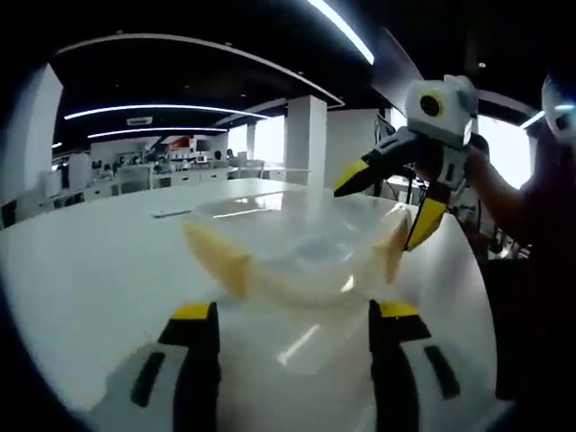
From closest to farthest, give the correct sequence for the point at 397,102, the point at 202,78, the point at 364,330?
the point at 364,330, the point at 397,102, the point at 202,78

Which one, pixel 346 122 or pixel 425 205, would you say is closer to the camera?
pixel 425 205

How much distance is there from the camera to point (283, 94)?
431.4cm

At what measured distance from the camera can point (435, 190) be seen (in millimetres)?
144

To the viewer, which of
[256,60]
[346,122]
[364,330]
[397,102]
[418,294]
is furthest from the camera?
[346,122]

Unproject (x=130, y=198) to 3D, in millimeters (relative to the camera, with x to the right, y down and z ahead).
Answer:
(-678, -77, 579)

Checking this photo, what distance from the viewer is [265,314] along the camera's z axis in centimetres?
14.2

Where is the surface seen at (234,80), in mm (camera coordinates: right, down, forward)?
(-1272, -3027, 3288)

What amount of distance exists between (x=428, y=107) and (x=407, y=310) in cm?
19.0

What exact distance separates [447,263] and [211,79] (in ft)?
15.145

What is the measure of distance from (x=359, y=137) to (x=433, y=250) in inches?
202.31

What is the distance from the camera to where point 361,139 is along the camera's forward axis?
4.585 meters

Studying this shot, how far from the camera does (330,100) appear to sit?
444.2 cm

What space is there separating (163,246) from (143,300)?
0.418 feet

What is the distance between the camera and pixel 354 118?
4590 mm

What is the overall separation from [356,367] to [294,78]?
14.998 feet

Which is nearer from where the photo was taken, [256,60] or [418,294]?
[418,294]

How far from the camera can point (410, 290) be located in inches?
6.59

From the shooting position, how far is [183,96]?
3.536m

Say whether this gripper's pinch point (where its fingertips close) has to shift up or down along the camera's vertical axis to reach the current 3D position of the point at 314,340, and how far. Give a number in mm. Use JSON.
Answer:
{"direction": "down", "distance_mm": 40}

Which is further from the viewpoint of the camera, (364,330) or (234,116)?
(234,116)

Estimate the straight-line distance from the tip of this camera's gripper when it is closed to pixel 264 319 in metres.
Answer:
0.039

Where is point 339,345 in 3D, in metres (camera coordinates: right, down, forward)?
(0.035, 0.093, 0.111)

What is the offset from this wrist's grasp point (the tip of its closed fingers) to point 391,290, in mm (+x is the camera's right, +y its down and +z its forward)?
(108, 28, 47)

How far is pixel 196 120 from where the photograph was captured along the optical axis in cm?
549.5

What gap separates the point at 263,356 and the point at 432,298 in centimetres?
17.6

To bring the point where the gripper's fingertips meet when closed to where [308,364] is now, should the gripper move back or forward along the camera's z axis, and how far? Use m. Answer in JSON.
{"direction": "back", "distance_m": 0.028}
